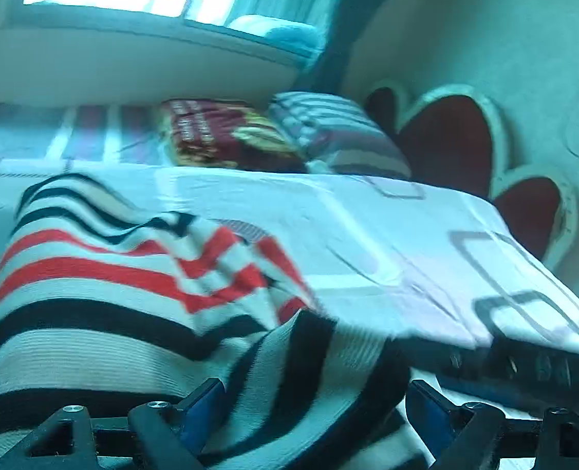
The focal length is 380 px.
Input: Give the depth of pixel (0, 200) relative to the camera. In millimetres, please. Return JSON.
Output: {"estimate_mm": 314}
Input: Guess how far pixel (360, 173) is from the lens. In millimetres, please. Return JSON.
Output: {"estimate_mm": 1509}
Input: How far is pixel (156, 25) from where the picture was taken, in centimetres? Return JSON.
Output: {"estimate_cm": 154.5}
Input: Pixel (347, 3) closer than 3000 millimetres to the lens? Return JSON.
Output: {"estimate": true}
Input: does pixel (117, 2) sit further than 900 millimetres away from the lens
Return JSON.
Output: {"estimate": true}
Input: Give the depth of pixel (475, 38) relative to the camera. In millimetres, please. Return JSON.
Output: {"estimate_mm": 1584}
